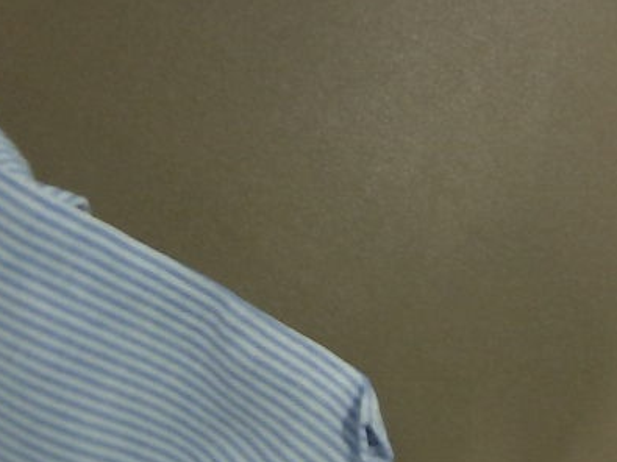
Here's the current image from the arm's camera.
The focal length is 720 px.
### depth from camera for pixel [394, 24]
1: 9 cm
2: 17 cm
2: 17 cm

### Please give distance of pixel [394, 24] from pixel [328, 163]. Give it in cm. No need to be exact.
4 cm.

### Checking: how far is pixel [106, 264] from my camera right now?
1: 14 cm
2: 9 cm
1: 14 cm

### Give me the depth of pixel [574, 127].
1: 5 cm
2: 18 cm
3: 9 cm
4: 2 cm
2: 18 cm

